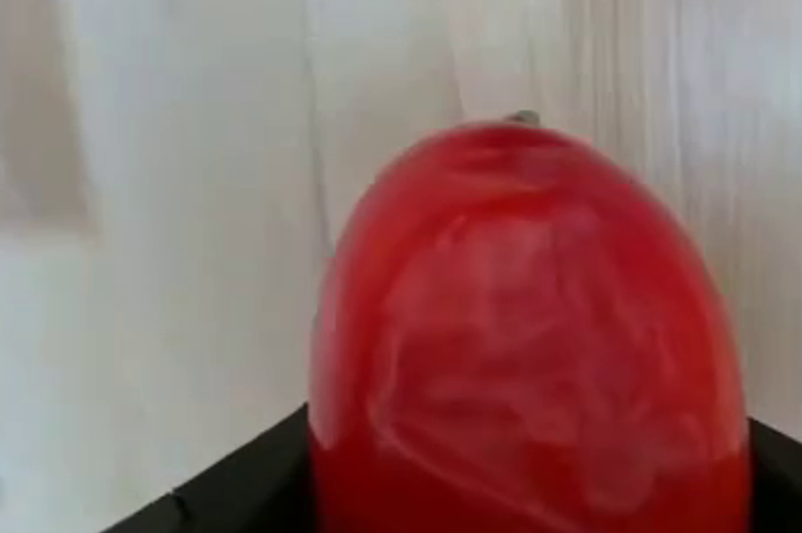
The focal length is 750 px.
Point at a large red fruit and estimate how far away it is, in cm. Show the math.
Position in the image: (534, 474)
Edge pixels: (311, 420), (743, 420)
Size in pixels = 743 - 311 = 432 px
Physical size: about 4.7 cm
Distance = focal length * physical size / size in pixels = 750 * 4.7 / 432 = 8.2 cm
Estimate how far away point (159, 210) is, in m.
0.134
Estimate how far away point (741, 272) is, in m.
0.128
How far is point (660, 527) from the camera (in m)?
0.075
